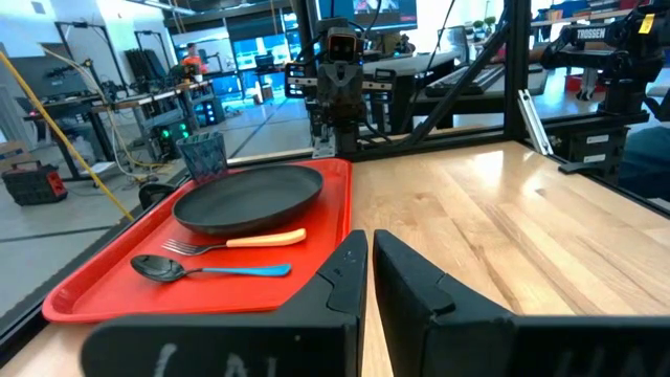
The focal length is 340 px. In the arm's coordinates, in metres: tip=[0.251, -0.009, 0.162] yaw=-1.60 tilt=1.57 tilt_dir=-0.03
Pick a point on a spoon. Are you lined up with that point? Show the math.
Spoon: at (159, 268)
Where the gripper would land if lowered straight down: below the picture
Error right in the picture ≈ -0.255 m
Error up in the picture ≈ 0.262 m
Picture right, in the arm's axes = (cos(yaw), sin(yaw)) = (cos(-1.60), sin(-1.60)) = (-0.029, -1.000)
Picture up, in the arm's axes = (-sin(yaw), cos(yaw)) = (1.000, -0.029)
Move = error right × picture right + error up × picture up = -0.255 × (-0.029, -1.000) + 0.262 × (1.000, -0.029) = (0.269, 0.247) m
New position = tip + move = (0.251, -0.009) + (0.269, 0.247) = (0.520, 0.238) m
Distance to move = √(0.269² + 0.247²) = 0.365 m
Lined up (within 0.02 m)? 0.365 ≥ 0.02, so no
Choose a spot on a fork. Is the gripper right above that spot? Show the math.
Fork: at (291, 237)
Where the gripper would land if lowered straight down: below the picture
Error right in the picture ≈ -0.097 m
Error up in the picture ≈ 0.315 m
Picture right, in the arm's axes = (cos(yaw), sin(yaw)) = (cos(-1.60), sin(-1.60)) = (-0.029, -1.000)
Picture up, in the arm's axes = (-sin(yaw), cos(yaw)) = (1.000, -0.029)
Move = error right × picture right + error up × picture up = -0.097 × (-0.029, -1.000) + 0.315 × (1.000, -0.029) = (0.318, 0.088) m
New position = tip + move = (0.251, -0.009) + (0.318, 0.088) = (0.569, 0.079) m
Distance to move = √(0.318² + 0.088²) = 0.330 m
Lined up (within 0.02 m)? 0.330 ≥ 0.02, so no
